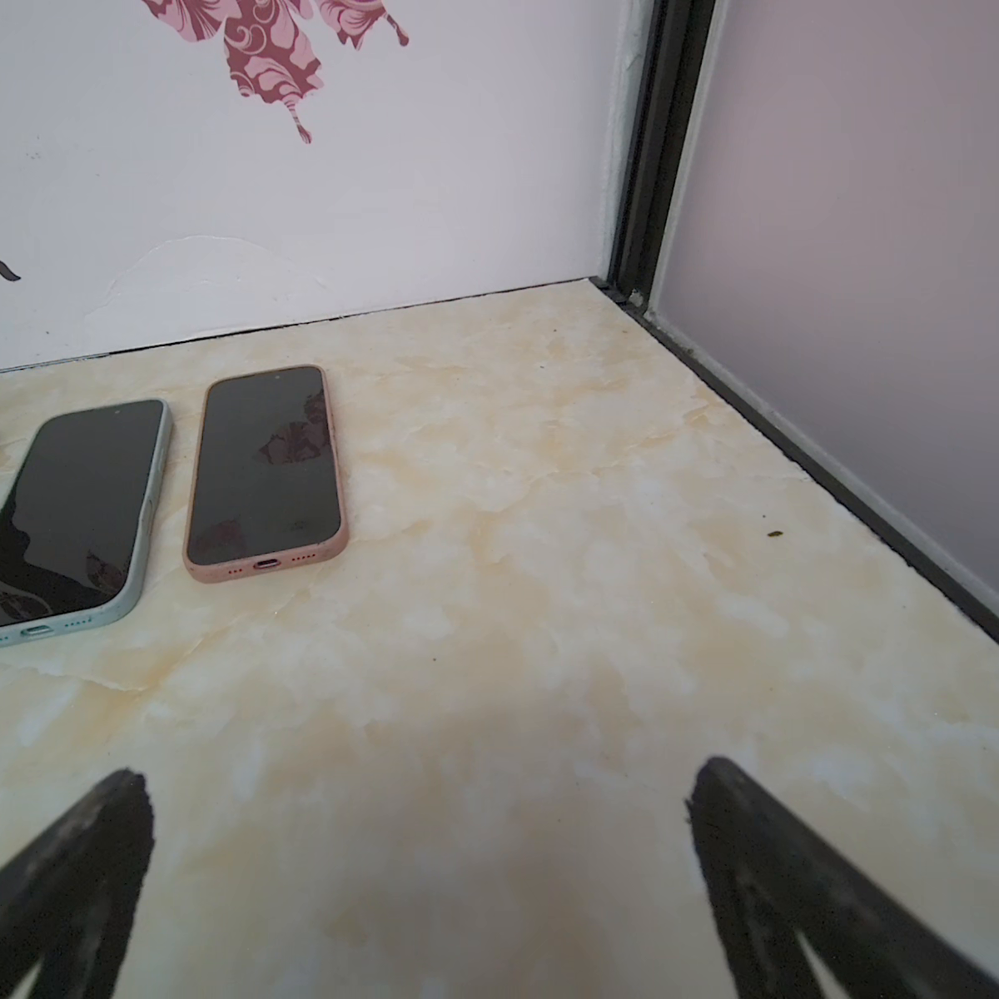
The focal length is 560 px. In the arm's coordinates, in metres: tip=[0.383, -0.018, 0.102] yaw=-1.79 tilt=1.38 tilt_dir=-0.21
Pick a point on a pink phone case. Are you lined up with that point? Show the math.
Pink phone case: at (233, 570)
Where the gripper would land if lowered vertically: (432, 960)
Offset right in the picture ~ -0.083 m
Offset up in the picture ~ 0.127 m
Picture right, in the arm's axes = (cos(yaw), sin(yaw)) = (cos(-1.79), sin(-1.79)) = (-0.217, -0.976)
Picture up, in the arm's axes = (-sin(yaw), cos(yaw)) = (0.976, -0.217)
Move = offset right * picture right + offset up * picture up = -0.083 * (-0.217, -0.976) + 0.127 * (0.976, -0.217) = (0.142, 0.053) m
Target = tip + move = (0.383, -0.018) + (0.142, 0.053) = (0.525, 0.035) m
Length of the move = sqrt(0.142**2 + 0.053**2) = 0.152 m
Lined up (within 0.02 m)? 0.152 >= 0.02, so no
